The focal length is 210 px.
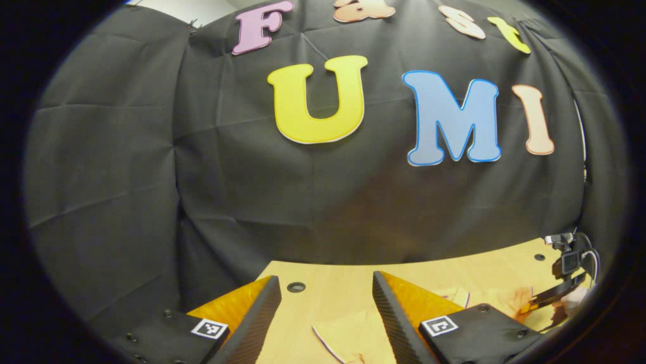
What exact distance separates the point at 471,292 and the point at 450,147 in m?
0.500

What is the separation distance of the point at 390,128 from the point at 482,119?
329 millimetres

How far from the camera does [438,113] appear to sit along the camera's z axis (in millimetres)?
512

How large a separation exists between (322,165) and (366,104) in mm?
249

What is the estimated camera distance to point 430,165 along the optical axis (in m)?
0.551

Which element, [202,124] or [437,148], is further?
[202,124]

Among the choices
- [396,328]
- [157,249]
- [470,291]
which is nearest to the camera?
[396,328]

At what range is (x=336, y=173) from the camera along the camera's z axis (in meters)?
0.606

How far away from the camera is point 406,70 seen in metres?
0.505

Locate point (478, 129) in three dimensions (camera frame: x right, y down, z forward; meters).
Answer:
(0.495, -0.193, 0.489)

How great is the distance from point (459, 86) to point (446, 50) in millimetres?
162

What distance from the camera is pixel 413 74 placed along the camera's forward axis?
50.1 centimetres

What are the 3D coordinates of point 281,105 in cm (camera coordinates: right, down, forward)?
(-13.2, -27.5, 59.9)

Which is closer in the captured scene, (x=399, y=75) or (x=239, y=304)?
(x=239, y=304)

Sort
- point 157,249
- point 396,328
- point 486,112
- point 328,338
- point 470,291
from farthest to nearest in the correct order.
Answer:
point 157,249 → point 486,112 → point 470,291 → point 328,338 → point 396,328

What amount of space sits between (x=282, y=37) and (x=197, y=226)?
0.907 metres

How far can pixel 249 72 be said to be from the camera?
0.608 m

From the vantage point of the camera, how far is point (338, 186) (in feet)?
2.004

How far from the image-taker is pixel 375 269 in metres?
0.605

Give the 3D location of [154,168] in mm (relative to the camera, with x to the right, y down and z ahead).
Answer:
(-653, -64, 588)

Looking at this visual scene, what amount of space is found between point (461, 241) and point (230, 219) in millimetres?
840

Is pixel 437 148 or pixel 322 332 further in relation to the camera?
pixel 437 148

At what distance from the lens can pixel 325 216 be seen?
63.3cm
